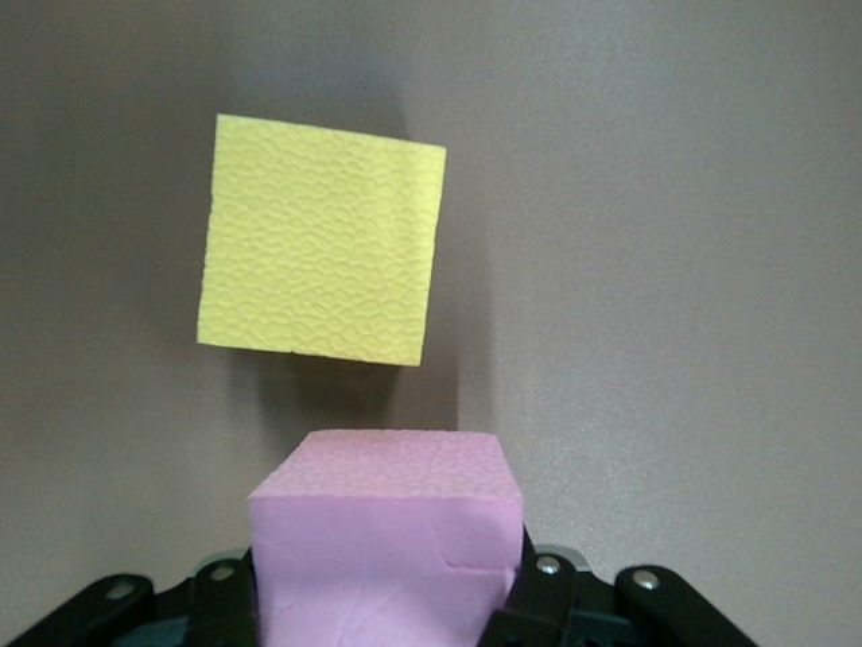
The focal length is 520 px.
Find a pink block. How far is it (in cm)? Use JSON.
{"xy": [387, 533], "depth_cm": 10.7}
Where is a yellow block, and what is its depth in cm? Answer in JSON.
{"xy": [325, 214], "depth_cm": 14.1}
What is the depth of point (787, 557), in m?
0.206
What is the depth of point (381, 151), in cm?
14.2
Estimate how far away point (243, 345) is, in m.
0.140
